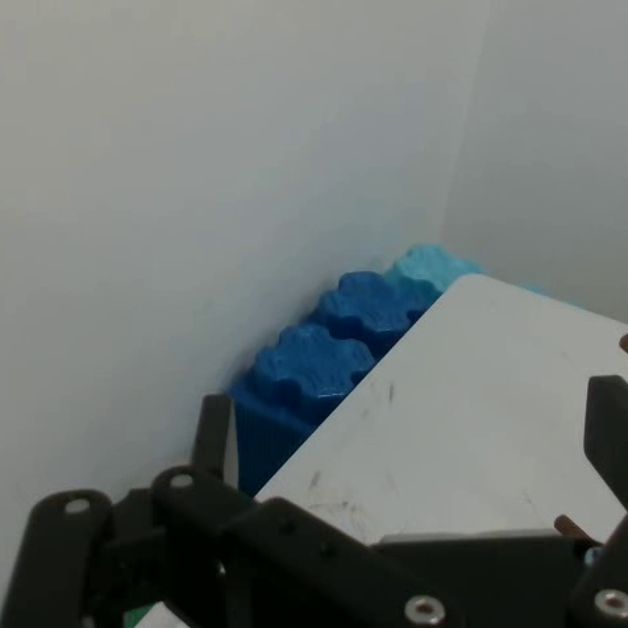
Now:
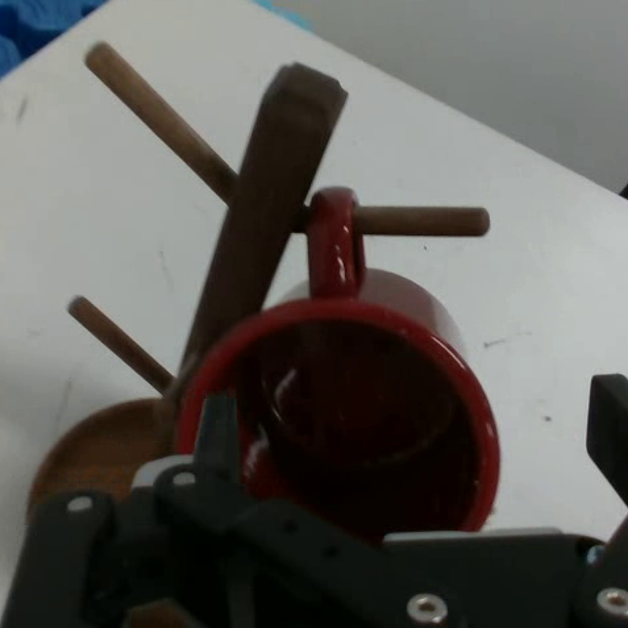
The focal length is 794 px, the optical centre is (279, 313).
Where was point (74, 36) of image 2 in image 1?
[411, 335]
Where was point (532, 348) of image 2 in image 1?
out of view
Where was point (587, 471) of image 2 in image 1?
out of view
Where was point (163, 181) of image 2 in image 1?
[512, 440]
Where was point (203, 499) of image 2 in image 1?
on the gripper
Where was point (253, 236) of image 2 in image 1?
out of view
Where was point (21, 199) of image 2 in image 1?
[409, 460]
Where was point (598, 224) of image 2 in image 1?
out of view
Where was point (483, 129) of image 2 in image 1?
out of view
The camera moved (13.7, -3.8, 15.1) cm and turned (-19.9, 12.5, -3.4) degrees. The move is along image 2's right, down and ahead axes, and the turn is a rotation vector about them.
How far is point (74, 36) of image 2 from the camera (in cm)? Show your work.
In image 1: (411, 335)
Lens distortion: small
With the camera's turn undone = (411, 335) rotated by (19.9, -12.5, 3.4) degrees = (244, 54)
Disparity in x = 244 - 74 = 170 px
Pixels from centre = 244 - 279 = -35 px
Depth = (focal length * move right - pixels from centre * move ahead) / disparity = (794 * 13.7 - (-35) * 15.1) / 170 = (10877.8 - (-528.5)) / 170 = 11406.3 / 170 = 67.1 cm
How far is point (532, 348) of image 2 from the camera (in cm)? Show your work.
In image 1: out of view, so can't triangulate
Depth ≈ 62.0 cm
